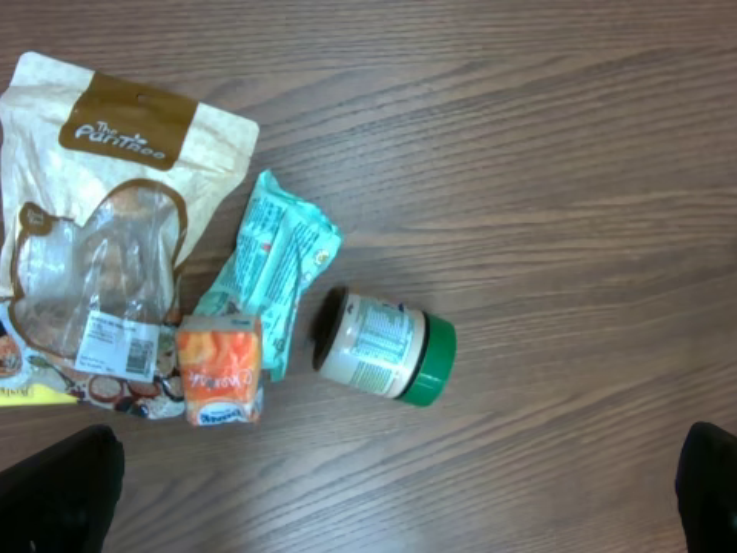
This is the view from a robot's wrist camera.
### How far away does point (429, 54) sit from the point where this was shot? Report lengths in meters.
0.379 m

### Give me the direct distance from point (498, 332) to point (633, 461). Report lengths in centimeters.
18.4 cm

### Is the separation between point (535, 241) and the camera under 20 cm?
No

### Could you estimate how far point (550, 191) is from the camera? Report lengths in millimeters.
404 mm

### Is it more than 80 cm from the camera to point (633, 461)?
No

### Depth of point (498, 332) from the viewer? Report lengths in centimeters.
40.8 cm

